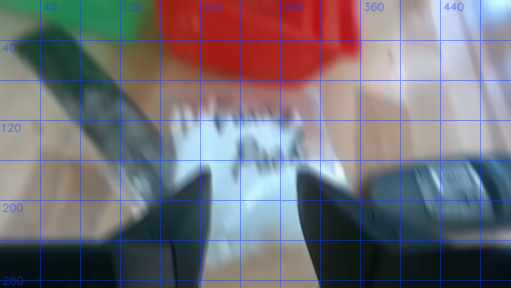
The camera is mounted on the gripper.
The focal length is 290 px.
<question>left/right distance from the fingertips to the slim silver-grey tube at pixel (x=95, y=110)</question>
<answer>Maybe 8.4 centimetres left.</answer>
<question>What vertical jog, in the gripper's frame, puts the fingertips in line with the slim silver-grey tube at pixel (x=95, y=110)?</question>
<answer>Go 1.0 centimetres up.</answer>
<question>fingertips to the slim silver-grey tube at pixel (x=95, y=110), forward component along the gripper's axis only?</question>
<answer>5.4 centimetres.</answer>
